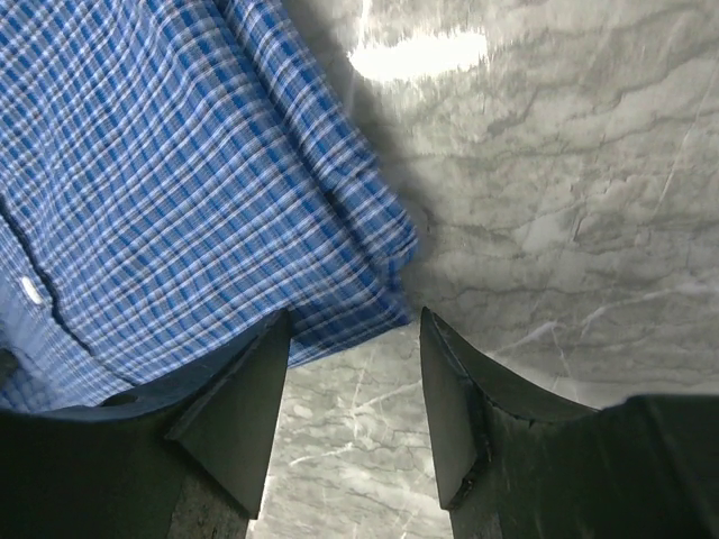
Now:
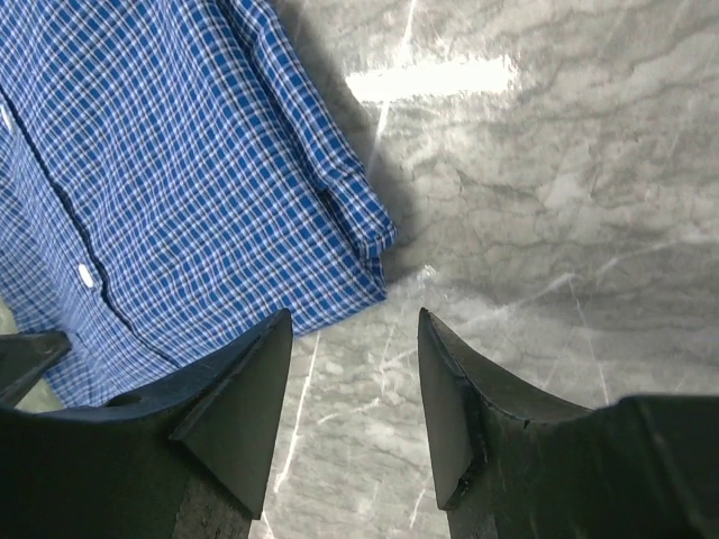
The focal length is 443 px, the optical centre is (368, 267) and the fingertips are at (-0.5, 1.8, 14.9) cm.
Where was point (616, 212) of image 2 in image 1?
[602, 258]
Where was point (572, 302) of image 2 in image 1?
[555, 352]
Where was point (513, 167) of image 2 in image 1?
[486, 207]
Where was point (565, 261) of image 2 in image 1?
[547, 308]
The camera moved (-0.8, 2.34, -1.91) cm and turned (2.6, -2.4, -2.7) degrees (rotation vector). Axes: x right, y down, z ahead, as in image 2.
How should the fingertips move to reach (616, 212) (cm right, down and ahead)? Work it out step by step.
Same point in image 1: (602, 258)
Lens distortion: small
Corrected for the turn = (602, 258) rotated by (-2.6, 2.4, 2.7) degrees = (626, 290)
Parallax in y = 290 - 212 = 78 px
Pixels from centre = 290 - 267 = 23 px
Depth = (focal length * move down - pixels from centre * move ahead) / parallax = (443 * 2.34 - 23 * (-1.91)) / 78 = (1036.62 - (-43.93)) / 78 = 1080.55 / 78 = 13.9 cm
Right of the camera = (x - centre x) * depth / focal length = (616 - 368) * 13.9 / 443 = 7.8 cm
Down from the camera = (y - centre y) * depth / focal length = (212 - 267) * 13.9 / 443 = -1.7 cm
From the fingertips = (right, down, depth) - fingertips = (7.8, -1.7, 13.9) - (-0.5, 1.8, 14.9) = (8.3, -3.5, -1.0) cm
Is that point where the fingertips would close? no
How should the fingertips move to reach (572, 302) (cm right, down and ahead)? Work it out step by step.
Same point in image 1: (555, 352)
Lens distortion: small
Corrected for the turn = (555, 352) rotated by (-2.6, 2.4, 2.7) degrees = (575, 384)
Parallax in y = 384 - 302 = 82 px
Pixels from centre = 384 - 267 = 117 px
Depth = (focal length * move down - pixels from centre * move ahead) / parallax = (443 * 2.34 - 117 * (-1.91)) / 82 = (1036.62 - (-223.47)) / 82 = 1260.09 / 82 = 15.4 cm
Right of the camera = (x - centre x) * depth / focal length = (572 - 368) * 15.4 / 443 = 7.1 cm
Down from the camera = (y - centre y) * depth / focal length = (302 - 267) * 15.4 / 443 = 1.2 cm
From the fingertips = (right, down, depth) - fingertips = (7.1, 1.2, 15.4) - (-0.5, 1.8, 14.9) = (7.6, -0.6, 0.5) cm
Is that point where the fingertips would close? no
